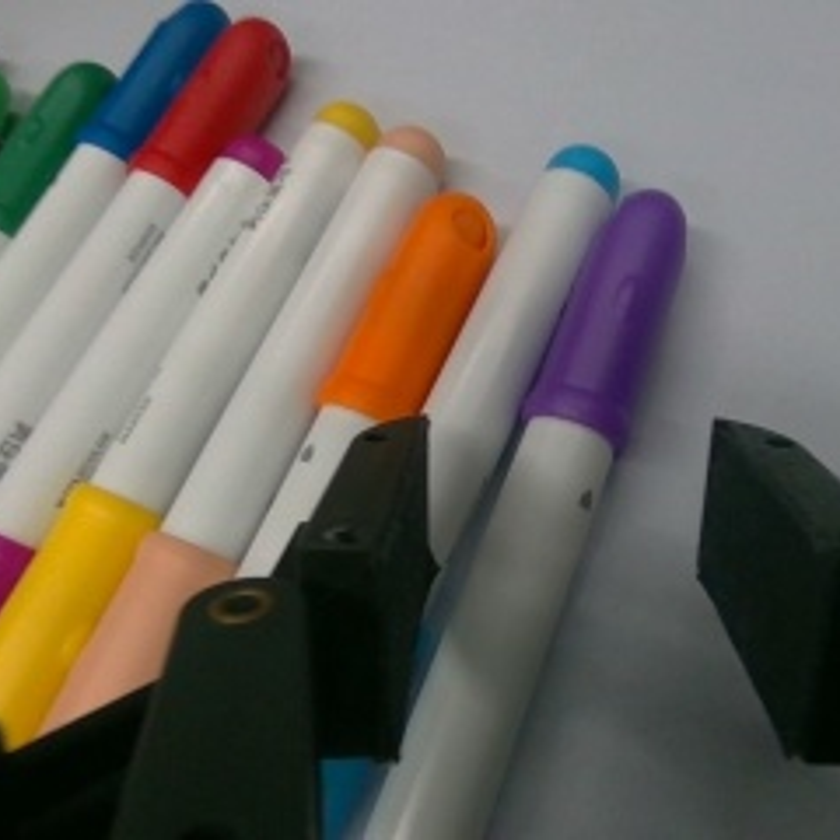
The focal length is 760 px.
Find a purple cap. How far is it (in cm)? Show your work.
Location: (582, 393)
Opposite edges: (572, 298), (658, 328)
Size in the image = sqrt((658 - 572)^2 + (328 - 298)^2) = 91 px
Real size ≈ 1.5 cm
Distance = focal length * real size / size in the image = 760 * 1.5 / 91 = 12.5 cm
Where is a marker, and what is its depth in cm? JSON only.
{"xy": [439, 792], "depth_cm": 9.8}
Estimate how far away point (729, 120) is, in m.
0.149
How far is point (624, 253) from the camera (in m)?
0.125
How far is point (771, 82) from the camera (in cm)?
15.1
